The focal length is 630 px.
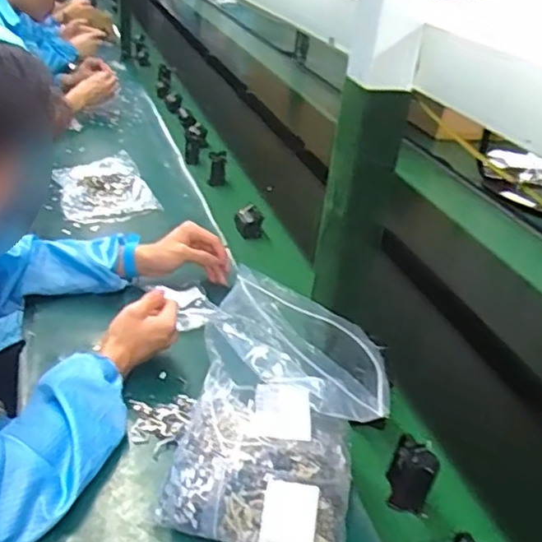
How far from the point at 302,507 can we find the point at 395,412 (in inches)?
10.13

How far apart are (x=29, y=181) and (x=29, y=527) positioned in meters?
0.363

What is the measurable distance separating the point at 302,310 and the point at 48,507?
0.313m

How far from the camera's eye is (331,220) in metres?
0.573

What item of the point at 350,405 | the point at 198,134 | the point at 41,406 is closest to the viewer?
the point at 350,405

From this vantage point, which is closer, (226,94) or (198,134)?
(198,134)

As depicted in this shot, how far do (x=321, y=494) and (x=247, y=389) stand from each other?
0.434 feet

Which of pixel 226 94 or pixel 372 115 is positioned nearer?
pixel 372 115

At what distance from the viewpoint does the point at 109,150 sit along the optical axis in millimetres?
1464

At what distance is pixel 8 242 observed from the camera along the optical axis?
73.6 cm

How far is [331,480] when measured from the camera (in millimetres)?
600

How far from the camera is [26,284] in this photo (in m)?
0.926

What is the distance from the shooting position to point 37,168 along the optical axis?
0.676 meters

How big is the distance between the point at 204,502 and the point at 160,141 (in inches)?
41.92

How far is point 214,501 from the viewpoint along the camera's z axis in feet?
1.886

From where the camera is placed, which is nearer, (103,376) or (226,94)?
(103,376)

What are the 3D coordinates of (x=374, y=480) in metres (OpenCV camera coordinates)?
(0.114, 0.231, 0.690)

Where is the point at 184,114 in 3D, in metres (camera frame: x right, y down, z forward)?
(-0.232, -0.415, 1.680)

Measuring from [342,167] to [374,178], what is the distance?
2.9 centimetres

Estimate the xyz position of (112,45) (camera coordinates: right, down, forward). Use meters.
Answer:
(-0.560, -0.791, 2.211)

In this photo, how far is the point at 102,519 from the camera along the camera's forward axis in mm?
607

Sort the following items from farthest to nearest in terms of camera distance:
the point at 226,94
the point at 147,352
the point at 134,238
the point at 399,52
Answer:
the point at 226,94
the point at 134,238
the point at 147,352
the point at 399,52

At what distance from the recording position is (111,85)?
1609 mm
